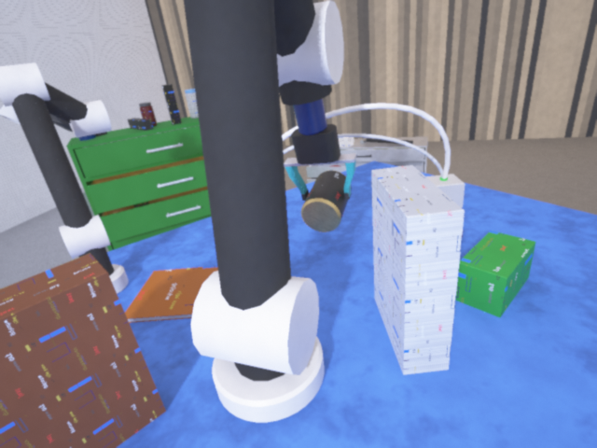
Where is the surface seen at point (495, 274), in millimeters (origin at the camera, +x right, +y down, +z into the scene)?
(271, 70, 488)

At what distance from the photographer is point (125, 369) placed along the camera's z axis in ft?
1.255

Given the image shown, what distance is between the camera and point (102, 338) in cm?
35.7

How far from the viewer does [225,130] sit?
0.324 meters

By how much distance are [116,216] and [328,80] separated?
148.6 centimetres

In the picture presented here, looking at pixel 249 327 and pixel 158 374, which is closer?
pixel 249 327

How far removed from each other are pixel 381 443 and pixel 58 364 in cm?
32.9

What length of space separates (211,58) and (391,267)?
30.1 centimetres

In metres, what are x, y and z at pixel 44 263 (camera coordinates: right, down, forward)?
(-1.647, 0.257, 2.303)

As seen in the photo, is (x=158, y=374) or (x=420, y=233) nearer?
(x=420, y=233)

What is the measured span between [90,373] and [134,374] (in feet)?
0.154

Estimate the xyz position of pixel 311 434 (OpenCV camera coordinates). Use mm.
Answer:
(14, 229, 388)

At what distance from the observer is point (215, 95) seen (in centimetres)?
31.8

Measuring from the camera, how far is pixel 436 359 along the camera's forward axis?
0.432m

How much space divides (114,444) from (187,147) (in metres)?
1.554

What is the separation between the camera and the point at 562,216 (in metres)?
0.747

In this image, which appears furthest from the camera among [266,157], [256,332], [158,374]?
[158,374]

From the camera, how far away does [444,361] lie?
1.425ft

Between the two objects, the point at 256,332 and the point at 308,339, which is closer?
the point at 256,332

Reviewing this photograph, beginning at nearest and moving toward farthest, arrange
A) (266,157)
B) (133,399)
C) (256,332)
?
1. (266,157)
2. (256,332)
3. (133,399)

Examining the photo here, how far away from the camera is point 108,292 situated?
1.146ft

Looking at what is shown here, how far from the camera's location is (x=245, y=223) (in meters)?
0.350

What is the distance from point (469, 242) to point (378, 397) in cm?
40.5
